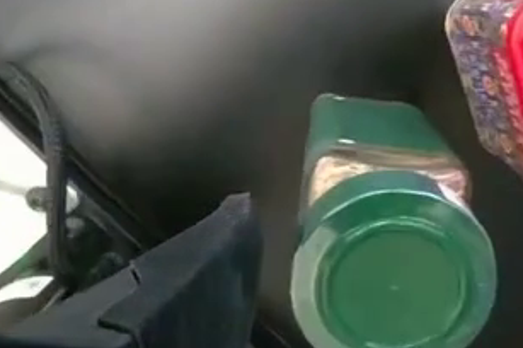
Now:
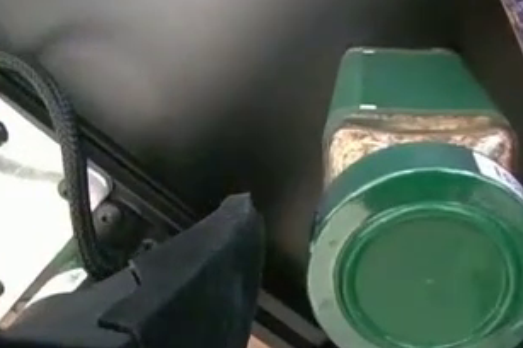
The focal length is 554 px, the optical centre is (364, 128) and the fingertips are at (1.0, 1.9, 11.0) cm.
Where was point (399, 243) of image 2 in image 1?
[374, 252]
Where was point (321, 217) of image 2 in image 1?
[307, 227]
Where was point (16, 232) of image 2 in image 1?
out of view
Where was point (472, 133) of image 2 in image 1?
[434, 170]
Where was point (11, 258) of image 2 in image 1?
out of view
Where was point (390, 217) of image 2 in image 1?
[368, 228]
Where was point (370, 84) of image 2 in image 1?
[347, 123]
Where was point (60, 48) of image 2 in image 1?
[43, 64]
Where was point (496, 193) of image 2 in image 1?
[457, 215]
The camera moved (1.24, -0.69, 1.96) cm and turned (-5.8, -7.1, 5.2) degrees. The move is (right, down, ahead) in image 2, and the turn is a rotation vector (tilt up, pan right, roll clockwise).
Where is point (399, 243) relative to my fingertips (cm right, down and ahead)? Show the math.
In image 1: (374, 252)
Lens distortion: small
With the camera's turn undone = (374, 252) rotated by (5.8, 7.1, -5.2) degrees = (451, 191)
Parallax in x = 451 - 399 = 52 px
Pixels from centre = 451 - 364 = 87 px
Depth = (focal length * move right - pixels from centre * move ahead) / parallax = (554 * 1.24 - 87 * 1.96) / 52 = (686.96 - 170.52) / 52 = 516.44 / 52 = 9.9 cm
Right of the camera = (x - centre x) * depth / focal length = (399 - 364) * 9.9 / 554 = 0.6 cm
Down from the camera = (y - centre y) * depth / focal length = (243 - 128) * 9.9 / 554 = 2.1 cm
From the fingertips = (right, down, depth) - fingertips = (0.6, 2.1, 9.9) - (1.0, 1.9, 11.0) = (-0.4, 0.2, -1.1) cm
Would closing now pinch that exact spot? yes
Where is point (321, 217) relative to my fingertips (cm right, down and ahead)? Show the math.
In image 1: (307, 227)
Lens distortion: small
With the camera's turn undone = (307, 227) rotated by (5.8, 7.1, -5.2) degrees = (383, 171)
Parallax in x = 383 - 321 = 62 px
Pixels from centre = 383 - 364 = 19 px
Depth = (focal length * move right - pixels from centre * move ahead) / parallax = (554 * 1.24 - 19 * 1.96) / 62 = (686.96 - 37.24) / 62 = 649.72 / 62 = 10.5 cm
Right of the camera = (x - centre x) * depth / focal length = (321 - 364) * 10.5 / 554 = -0.8 cm
Down from the camera = (y - centre y) * depth / focal length = (217 - 128) * 10.5 / 554 = 1.7 cm
From the fingertips = (right, down, depth) - fingertips = (-0.8, 1.7, 10.5) - (1.0, 1.9, 11.0) = (-1.8, -0.2, -0.5) cm
Would closing now pinch that exact spot? yes
